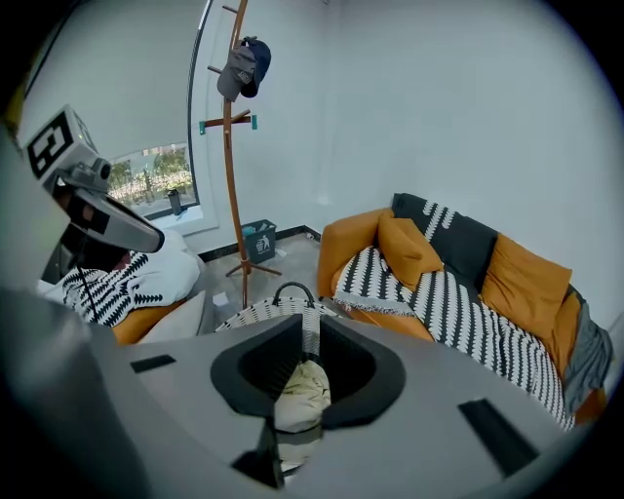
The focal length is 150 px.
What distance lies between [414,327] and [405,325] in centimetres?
3.4

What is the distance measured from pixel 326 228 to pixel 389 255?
28.3cm

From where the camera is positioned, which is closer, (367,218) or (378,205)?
(367,218)

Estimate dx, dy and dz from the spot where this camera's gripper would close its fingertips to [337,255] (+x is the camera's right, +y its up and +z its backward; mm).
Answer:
(106, 13, -497)

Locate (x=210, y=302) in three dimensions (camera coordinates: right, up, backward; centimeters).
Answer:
(-50.3, -27.4, -60.2)

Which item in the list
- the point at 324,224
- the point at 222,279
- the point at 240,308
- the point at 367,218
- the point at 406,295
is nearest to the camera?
the point at 406,295

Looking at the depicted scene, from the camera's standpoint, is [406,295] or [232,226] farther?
[232,226]

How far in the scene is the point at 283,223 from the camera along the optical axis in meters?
1.411

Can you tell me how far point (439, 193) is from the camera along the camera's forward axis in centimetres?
68.5

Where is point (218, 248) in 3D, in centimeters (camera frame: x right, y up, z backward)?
(-78.2, -1.6, -109.1)

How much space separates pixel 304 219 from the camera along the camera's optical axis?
5.137ft

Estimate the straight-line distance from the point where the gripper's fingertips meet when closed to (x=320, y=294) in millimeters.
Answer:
671

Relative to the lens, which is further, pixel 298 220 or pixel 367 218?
pixel 298 220

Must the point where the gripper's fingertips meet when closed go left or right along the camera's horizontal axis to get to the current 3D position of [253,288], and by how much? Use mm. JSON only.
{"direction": "left", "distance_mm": 396}

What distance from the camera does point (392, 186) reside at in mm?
894

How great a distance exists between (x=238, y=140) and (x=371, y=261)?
1.126 m

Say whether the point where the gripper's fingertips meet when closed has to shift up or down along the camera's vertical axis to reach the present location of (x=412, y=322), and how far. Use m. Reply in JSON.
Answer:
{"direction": "down", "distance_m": 0.199}

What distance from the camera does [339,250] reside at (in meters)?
0.595

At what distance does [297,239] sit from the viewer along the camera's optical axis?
1.527m

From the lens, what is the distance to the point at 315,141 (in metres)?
1.172

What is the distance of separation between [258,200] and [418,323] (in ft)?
4.125

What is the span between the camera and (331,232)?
57.0cm

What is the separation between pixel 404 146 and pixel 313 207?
971 millimetres

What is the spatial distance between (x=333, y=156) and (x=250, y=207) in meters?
0.826

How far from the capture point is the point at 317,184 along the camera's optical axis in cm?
138.6

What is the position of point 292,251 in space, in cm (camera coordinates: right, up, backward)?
(-19.8, -5.3, -132.2)

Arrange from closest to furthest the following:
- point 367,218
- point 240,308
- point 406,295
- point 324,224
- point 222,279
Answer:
point 406,295
point 367,218
point 240,308
point 222,279
point 324,224
